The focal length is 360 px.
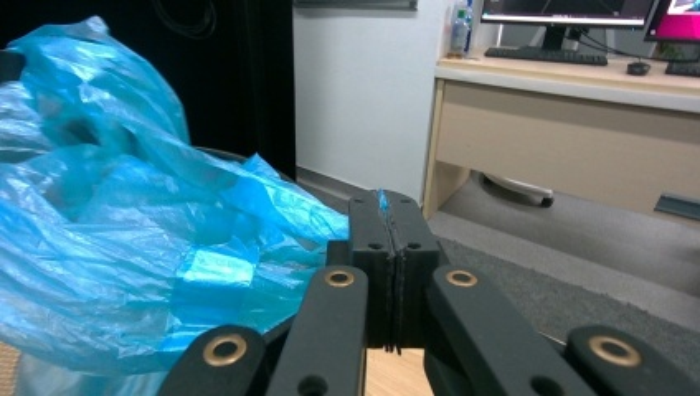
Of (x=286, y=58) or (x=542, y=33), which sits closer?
(x=286, y=58)

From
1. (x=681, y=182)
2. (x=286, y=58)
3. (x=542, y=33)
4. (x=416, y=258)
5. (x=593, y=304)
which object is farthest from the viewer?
(x=542, y=33)

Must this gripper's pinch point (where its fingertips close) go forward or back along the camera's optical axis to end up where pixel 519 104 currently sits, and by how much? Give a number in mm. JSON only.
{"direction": "forward", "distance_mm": 1153}

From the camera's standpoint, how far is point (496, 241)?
155.8 centimetres

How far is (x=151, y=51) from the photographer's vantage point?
1.336 m

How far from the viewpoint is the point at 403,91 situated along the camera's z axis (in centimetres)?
148.9

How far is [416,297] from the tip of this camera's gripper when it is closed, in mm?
35

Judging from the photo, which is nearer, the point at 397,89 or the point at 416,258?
the point at 416,258

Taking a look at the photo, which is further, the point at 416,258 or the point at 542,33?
the point at 542,33

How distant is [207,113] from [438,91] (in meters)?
1.001

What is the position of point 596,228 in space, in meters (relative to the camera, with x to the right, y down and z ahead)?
(1.143, 0.142, 1.643)

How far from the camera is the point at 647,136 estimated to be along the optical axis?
3.537 ft

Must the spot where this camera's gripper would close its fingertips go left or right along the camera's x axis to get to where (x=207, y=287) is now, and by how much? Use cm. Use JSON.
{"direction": "left", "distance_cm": 5.6}

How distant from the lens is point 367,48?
1506 mm

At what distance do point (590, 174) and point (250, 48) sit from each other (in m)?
1.357

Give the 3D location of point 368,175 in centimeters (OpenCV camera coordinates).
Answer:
(9.9, -11.0, 179.3)

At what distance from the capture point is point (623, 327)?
1.148 metres

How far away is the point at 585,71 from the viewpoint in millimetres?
1196

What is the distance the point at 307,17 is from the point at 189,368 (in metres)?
1.786

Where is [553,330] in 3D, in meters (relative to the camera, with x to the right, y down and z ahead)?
(0.655, 0.426, 1.140)

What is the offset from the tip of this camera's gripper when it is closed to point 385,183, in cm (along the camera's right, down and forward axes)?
(16.9, -7.4, 164.1)

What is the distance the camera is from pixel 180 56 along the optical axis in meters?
1.426

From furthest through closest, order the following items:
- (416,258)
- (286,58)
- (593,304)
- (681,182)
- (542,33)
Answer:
(542,33) > (286,58) > (593,304) > (681,182) > (416,258)

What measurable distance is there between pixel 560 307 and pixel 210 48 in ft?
5.498

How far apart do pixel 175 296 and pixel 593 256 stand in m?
1.730

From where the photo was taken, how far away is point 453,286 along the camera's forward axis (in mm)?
69

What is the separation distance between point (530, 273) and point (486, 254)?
0.583 ft
